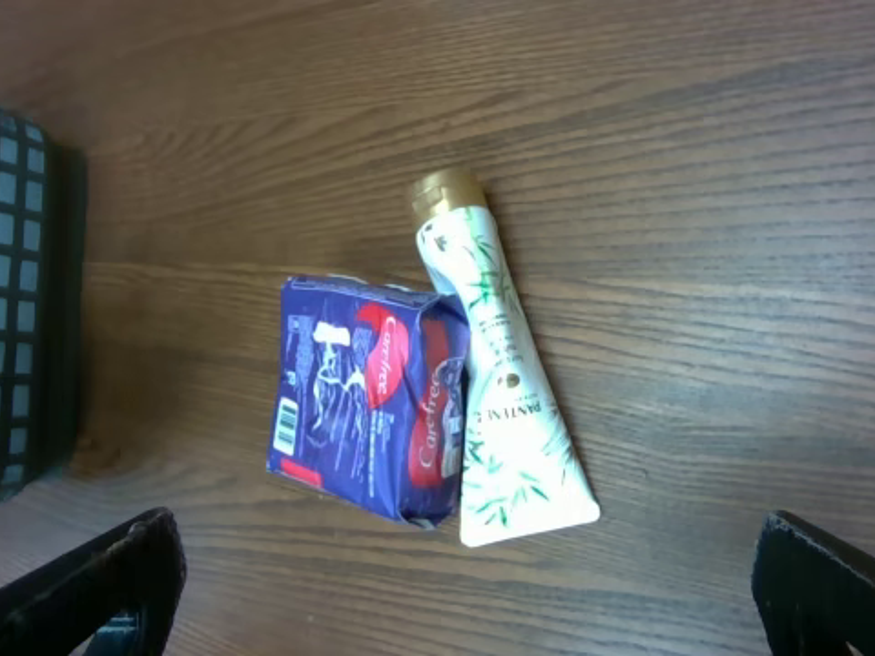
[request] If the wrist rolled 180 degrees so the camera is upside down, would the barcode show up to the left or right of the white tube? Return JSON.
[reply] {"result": "right"}
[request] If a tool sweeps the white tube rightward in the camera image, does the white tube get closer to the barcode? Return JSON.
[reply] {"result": "no"}
